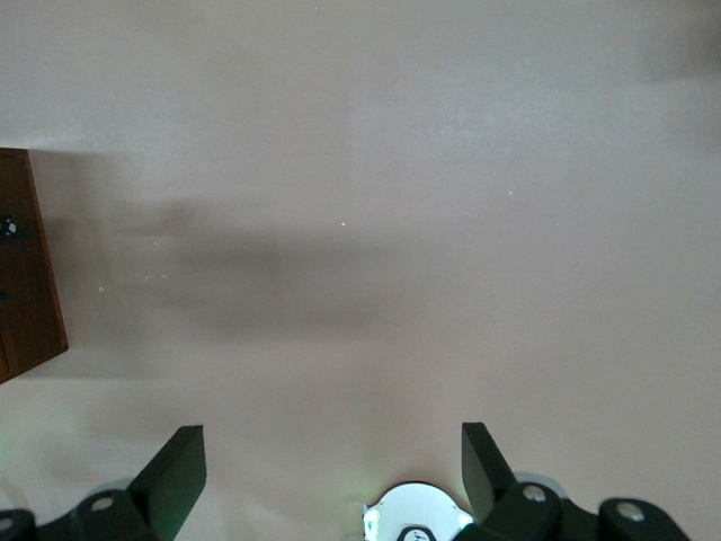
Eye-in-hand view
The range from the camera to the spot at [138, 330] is 76cm.
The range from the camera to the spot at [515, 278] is 65cm.
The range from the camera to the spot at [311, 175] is 65cm.
